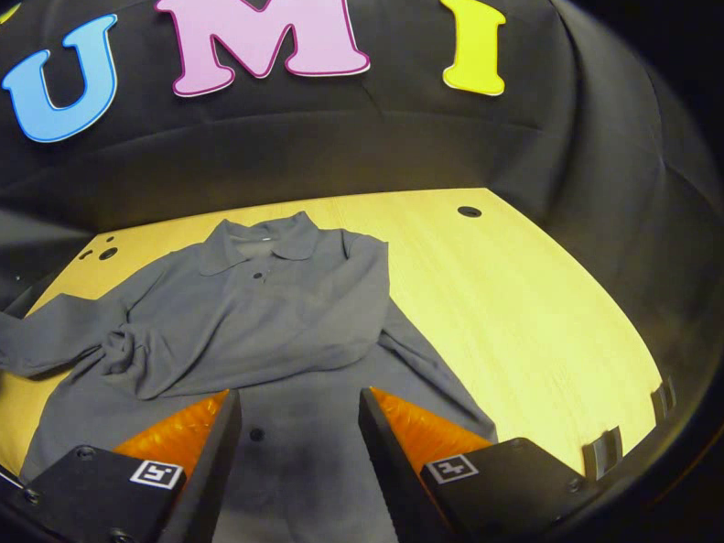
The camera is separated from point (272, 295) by 35.7 cm.
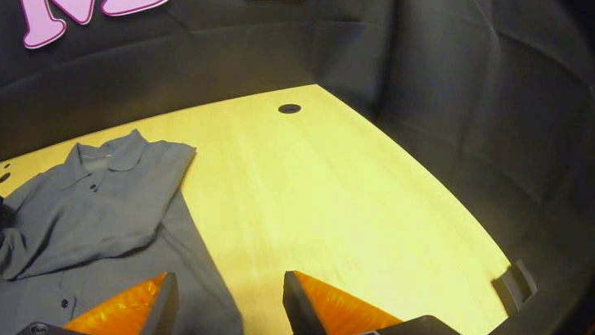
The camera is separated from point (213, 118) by 59.5 cm.
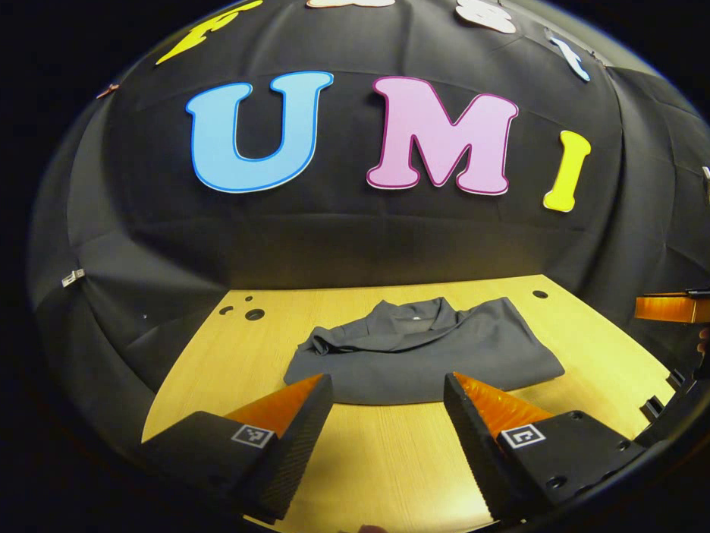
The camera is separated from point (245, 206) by 50.8 cm.
